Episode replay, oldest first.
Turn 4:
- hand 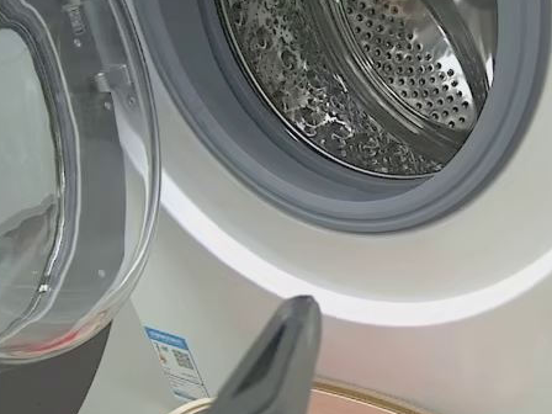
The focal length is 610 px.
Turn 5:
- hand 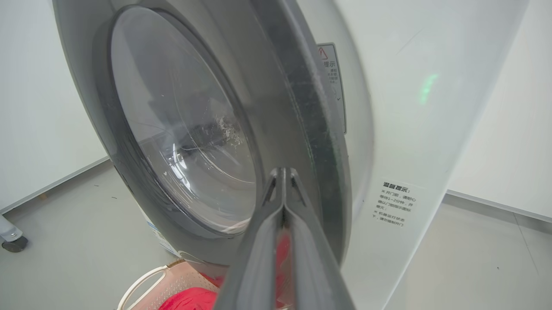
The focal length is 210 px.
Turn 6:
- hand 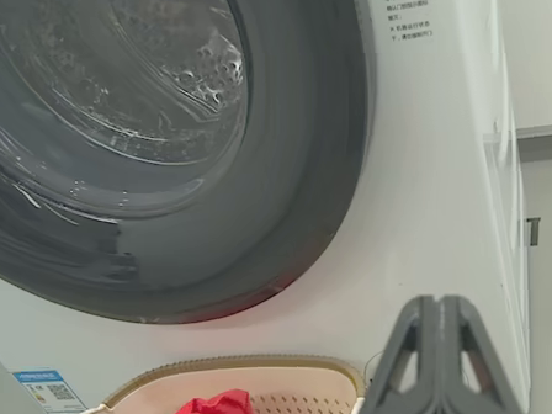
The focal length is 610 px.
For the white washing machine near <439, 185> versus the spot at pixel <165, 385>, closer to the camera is the white washing machine near <439, 185>.
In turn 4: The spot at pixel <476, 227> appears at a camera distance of 43.0 cm.
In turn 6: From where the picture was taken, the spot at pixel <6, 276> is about 61.3 cm away.
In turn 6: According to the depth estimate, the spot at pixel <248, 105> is 48.3 cm from the camera.
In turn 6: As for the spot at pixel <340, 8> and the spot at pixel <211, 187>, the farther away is the spot at pixel <211, 187>.
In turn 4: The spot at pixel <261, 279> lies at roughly 55.2 cm from the camera.
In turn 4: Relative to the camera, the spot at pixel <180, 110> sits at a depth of 54.3 cm.
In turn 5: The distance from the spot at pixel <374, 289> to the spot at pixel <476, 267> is 51.0 cm.
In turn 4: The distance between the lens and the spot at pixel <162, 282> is 65.5 cm.
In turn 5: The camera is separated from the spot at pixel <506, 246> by 59.4 cm.
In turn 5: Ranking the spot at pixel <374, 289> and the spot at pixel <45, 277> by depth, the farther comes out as the spot at pixel <45, 277>.
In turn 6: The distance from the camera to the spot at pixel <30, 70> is 58.5 cm.
